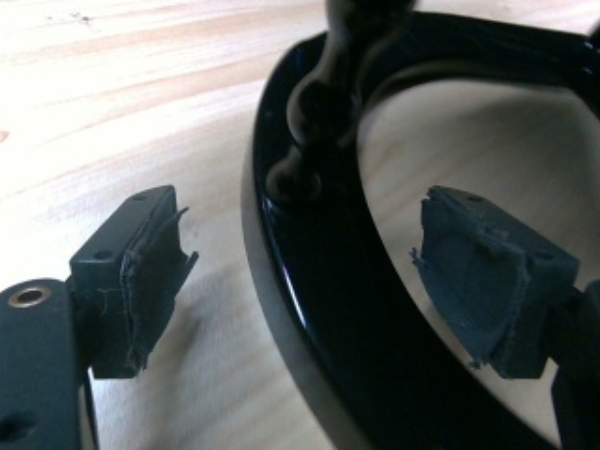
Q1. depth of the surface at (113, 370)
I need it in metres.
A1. 0.072 m.

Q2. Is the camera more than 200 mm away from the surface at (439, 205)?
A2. No.

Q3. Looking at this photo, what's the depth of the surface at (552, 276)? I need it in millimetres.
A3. 74 mm.

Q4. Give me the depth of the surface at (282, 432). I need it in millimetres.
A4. 103 mm.

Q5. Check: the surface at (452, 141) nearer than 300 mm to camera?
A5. Yes.

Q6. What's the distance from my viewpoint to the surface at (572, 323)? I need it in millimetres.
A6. 72 mm.

